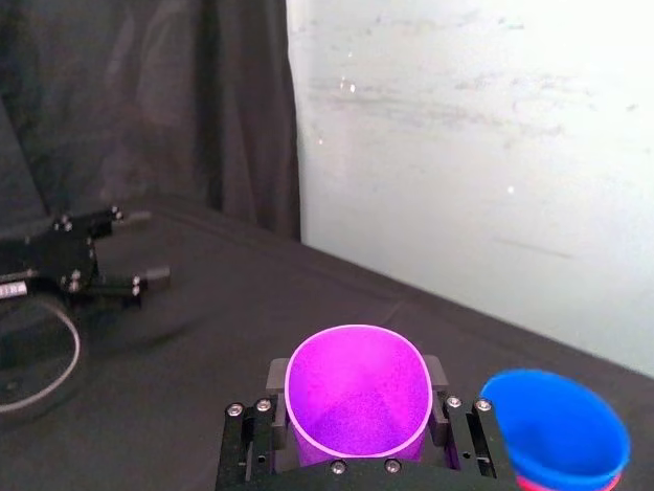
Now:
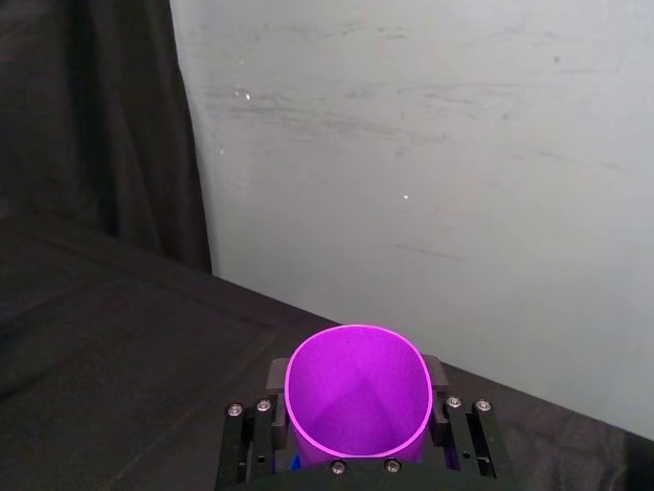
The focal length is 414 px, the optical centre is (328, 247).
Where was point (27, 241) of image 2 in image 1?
[154, 214]
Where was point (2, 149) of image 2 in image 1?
[135, 132]
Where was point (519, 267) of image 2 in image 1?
[633, 266]
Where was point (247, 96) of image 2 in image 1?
[352, 88]
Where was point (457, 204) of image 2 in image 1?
[567, 198]
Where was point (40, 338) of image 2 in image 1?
[182, 295]
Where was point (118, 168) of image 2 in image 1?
[227, 153]
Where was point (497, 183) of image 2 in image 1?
[615, 177]
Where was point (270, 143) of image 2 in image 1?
[371, 134]
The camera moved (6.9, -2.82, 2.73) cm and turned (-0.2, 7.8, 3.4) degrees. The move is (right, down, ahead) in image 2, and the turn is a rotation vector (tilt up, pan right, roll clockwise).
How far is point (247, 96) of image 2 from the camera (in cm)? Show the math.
In image 1: (352, 88)
Lens distortion: small
Without the rotation = (352, 88) rotated by (0.2, -7.8, -3.4) degrees = (286, 86)
Shift in x = 286 - 247 = 39 px
Pixels from centre = 286 - 328 = -42 px
Depth = (focal length * move right - pixels from centre * move ahead) / shift = (414 * 6.9 - (-42) * 2.73) / 39 = (2856.6 - (-114.66)) / 39 = 2971.26 / 39 = 76.2 cm
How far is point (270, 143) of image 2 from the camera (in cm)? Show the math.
In image 1: (371, 134)
Lens distortion: small
Without the rotation = (371, 134) rotated by (0.2, -7.8, -3.4) degrees = (308, 132)
Shift in x = 308 - 270 = 38 px
Pixels from centre = 308 - 328 = -20 px
Depth = (focal length * move right - pixels from centre * move ahead) / shift = (414 * 6.9 - (-20) * 2.73) / 38 = (2856.6 - (-54.6)) / 38 = 2911.2 / 38 = 76.6 cm
